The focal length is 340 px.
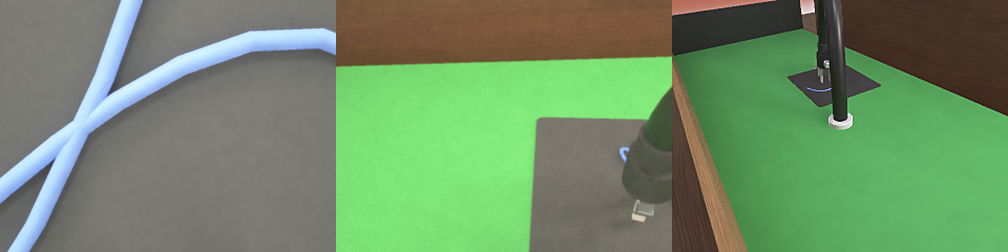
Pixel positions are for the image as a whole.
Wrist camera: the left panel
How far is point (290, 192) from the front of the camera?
0.353ft

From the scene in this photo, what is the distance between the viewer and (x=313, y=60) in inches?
4.13

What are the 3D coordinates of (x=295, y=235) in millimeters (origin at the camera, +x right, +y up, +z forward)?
(41, -35, 109)

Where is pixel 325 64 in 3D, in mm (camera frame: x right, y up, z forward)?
(47, 18, 105)

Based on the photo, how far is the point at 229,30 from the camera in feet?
0.337

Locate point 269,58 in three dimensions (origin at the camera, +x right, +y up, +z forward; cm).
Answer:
(3.0, 2.0, 10.4)

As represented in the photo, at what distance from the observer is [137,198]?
0.344 feet

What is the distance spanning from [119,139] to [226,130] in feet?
0.108

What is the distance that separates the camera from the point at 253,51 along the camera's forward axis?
0.340 ft

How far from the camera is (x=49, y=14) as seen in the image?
99 millimetres

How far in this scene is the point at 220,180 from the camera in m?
0.106

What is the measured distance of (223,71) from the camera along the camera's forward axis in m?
0.103

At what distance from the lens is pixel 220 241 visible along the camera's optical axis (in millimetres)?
108
